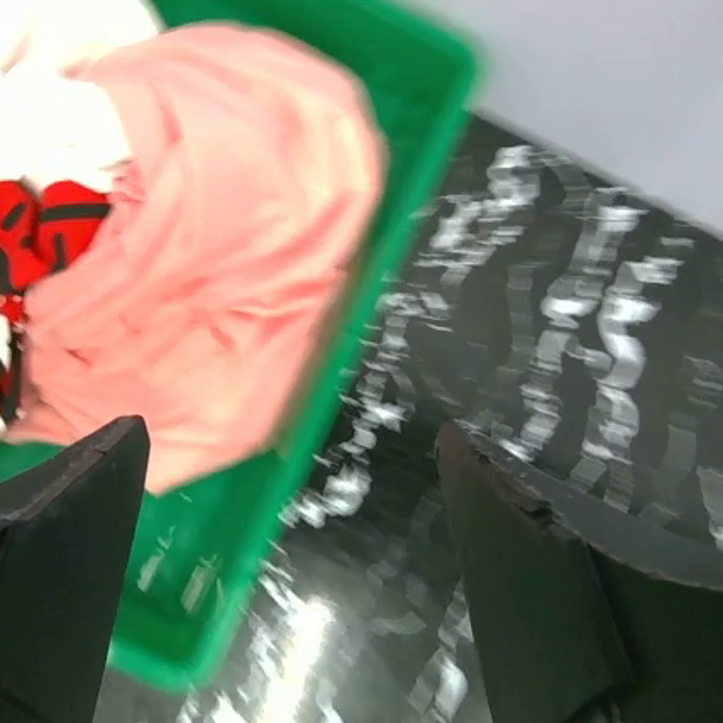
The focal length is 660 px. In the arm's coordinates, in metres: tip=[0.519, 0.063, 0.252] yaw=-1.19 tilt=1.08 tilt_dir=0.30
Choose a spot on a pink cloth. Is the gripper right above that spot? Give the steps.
Pink cloth: pixel (183, 320)
Spot straight below the gripper: (227, 473)
Gap right in the image ~ -0.027 m
Gap up in the image ~ 0.072 m
Image right, in the arm's axes = (cos(yaw), sin(yaw)) = (cos(-1.19), sin(-1.19)) = (0.372, -0.928)
Image up, in the arm's axes = (-sin(yaw), cos(yaw)) = (0.928, 0.372)
Move = gap right * image right + gap up * image up = -0.027 * (0.372, -0.928) + 0.072 * (0.928, 0.372) = (0.057, 0.052) m
New position = tip + move = (0.519, 0.063) + (0.057, 0.052) = (0.576, 0.115) m
Distance to move = sqrt(0.057**2 + 0.052**2) = 0.077 m
Lined up (within 0.02 m)? 0.077 >= 0.02, so no
